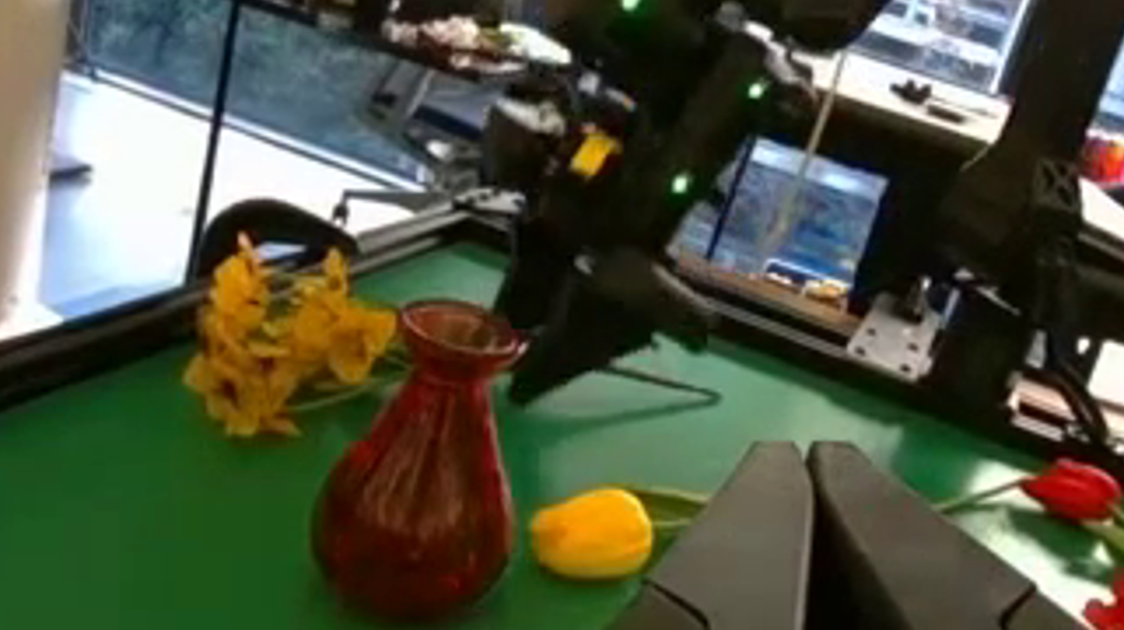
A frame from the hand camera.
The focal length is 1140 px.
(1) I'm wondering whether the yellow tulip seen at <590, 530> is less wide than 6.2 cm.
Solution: yep
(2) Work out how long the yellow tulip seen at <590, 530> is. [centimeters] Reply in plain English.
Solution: Estimated 4.5 cm.
